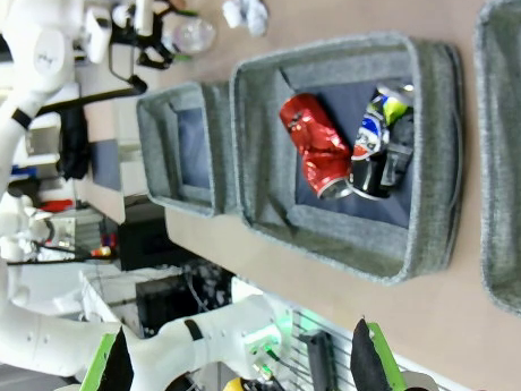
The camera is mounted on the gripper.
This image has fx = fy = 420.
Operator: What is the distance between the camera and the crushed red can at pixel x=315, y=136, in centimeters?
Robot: 45.8
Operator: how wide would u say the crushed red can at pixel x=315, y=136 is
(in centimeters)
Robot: 5.0
